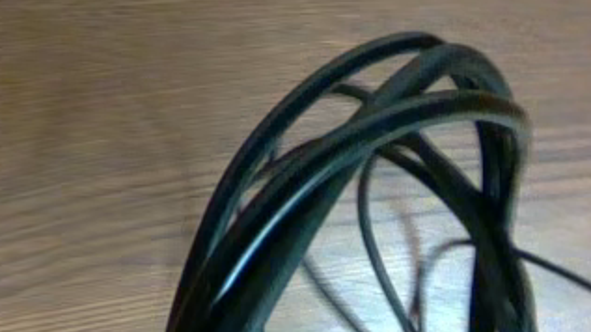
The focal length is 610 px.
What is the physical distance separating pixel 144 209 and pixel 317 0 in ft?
0.38

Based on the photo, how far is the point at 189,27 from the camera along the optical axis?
0.24m

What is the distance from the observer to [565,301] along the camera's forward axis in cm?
34.8

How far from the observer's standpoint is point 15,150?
215 millimetres

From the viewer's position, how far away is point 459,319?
318mm

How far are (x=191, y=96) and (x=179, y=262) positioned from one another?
0.07m

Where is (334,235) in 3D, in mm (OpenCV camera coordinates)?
(16, 32, 281)

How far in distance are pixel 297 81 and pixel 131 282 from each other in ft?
0.36

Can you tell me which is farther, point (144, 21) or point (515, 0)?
point (515, 0)

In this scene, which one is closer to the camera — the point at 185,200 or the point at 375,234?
the point at 185,200

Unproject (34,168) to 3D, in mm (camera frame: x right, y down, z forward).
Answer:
(-100, 1, 219)

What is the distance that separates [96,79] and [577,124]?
24.4 cm

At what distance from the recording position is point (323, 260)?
0.28m

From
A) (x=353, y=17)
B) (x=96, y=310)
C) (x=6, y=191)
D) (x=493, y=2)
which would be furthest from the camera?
(x=493, y=2)

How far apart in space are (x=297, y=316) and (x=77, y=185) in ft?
0.38

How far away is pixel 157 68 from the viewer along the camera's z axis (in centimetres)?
23.7

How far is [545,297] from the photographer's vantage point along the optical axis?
34.1cm

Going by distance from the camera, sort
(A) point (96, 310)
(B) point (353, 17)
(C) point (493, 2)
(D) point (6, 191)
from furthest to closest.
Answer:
(C) point (493, 2) → (B) point (353, 17) → (A) point (96, 310) → (D) point (6, 191)

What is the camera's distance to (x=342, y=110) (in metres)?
0.28

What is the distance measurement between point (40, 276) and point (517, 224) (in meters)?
0.23

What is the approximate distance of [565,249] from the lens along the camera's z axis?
1.127 feet

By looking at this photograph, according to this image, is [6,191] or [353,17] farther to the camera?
[353,17]

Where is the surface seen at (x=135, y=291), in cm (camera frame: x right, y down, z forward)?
(-6.6, 5.2, 24.1)
